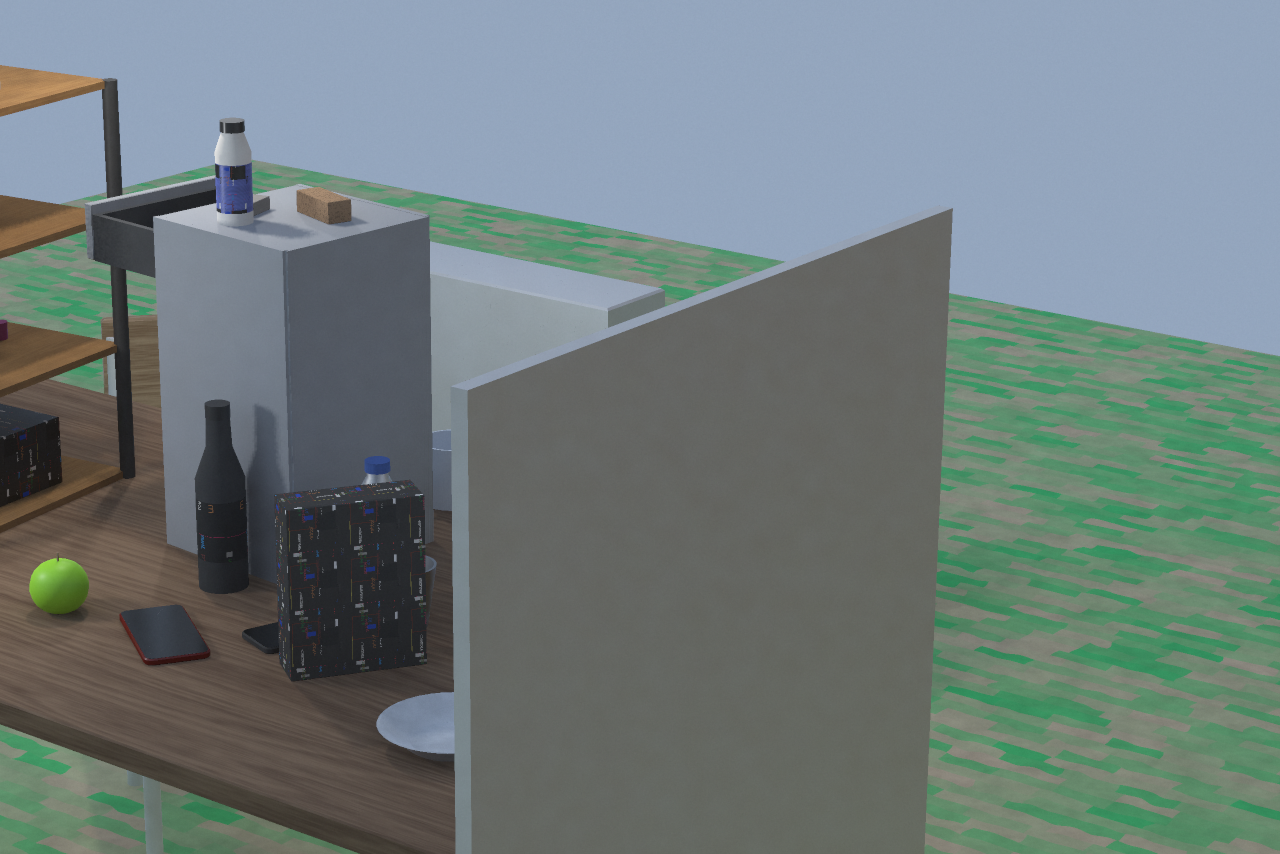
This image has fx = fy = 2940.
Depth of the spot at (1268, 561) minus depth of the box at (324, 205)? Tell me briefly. The spot at (1268, 561) is 2.75 metres farther back.
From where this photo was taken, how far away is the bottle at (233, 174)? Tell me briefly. Looks like 3.51 metres.
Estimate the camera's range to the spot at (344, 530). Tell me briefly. Approximately 3.25 metres.
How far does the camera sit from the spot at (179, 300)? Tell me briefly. Looks like 3.57 metres.
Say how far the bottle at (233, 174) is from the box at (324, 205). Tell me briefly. My estimate is 0.11 metres.
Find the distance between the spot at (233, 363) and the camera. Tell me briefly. 3.52 metres or so.
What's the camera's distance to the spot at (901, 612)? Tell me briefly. 3.45 metres or so.
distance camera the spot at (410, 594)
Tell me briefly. Close to 3.30 metres.
